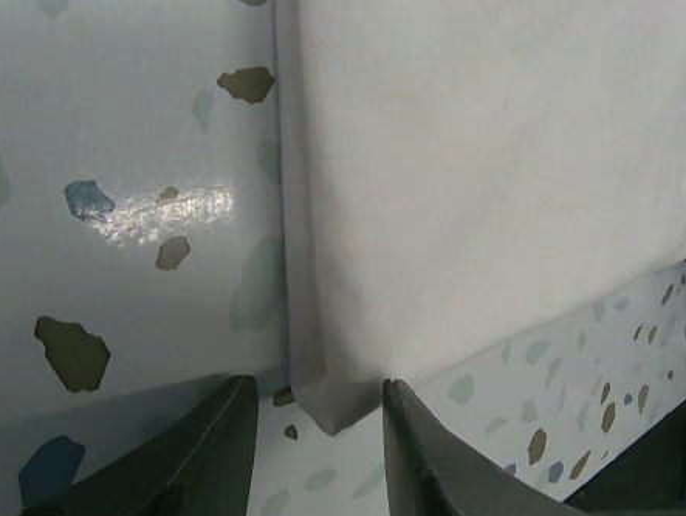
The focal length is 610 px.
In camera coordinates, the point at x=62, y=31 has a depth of 106 mm.
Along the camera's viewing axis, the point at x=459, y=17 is 148 mm out.
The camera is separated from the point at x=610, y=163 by 208 mm.
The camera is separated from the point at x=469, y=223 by 166 mm.
